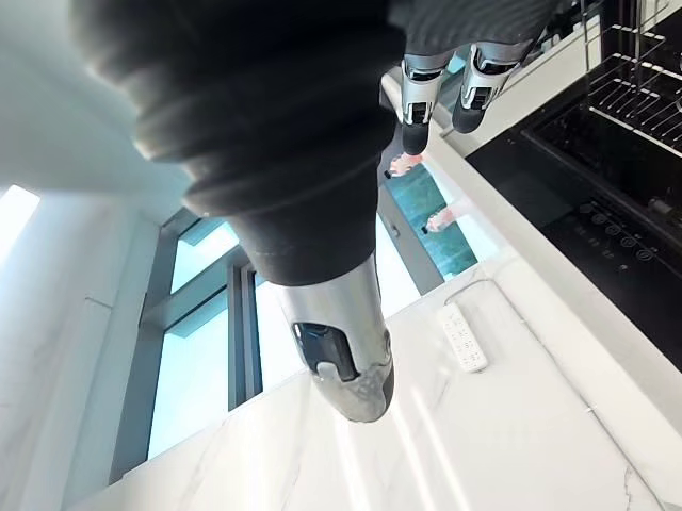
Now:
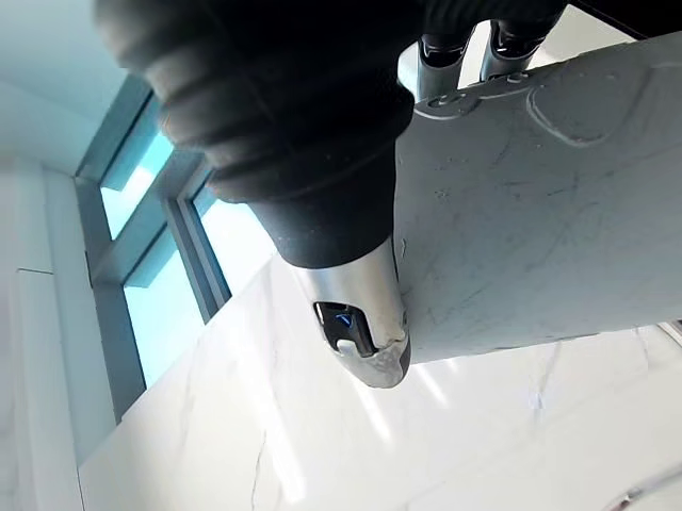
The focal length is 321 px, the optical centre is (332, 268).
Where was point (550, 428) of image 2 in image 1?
out of view
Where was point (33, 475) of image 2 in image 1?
out of view
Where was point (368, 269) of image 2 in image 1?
moved
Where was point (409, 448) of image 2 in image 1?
out of view
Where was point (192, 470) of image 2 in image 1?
out of view
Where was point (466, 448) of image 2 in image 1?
out of view
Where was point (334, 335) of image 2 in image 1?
on the gripper
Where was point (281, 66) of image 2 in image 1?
on the gripper
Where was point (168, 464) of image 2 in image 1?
out of view
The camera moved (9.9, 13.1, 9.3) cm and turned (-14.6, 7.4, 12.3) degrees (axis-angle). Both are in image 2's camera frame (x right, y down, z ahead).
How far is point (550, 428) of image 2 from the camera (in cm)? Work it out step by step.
Same point in image 1: out of view, so can't triangulate
Depth ~ 52.1 cm
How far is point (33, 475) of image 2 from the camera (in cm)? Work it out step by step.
Same point in image 1: out of view, so can't triangulate
Depth ~ 94.7 cm
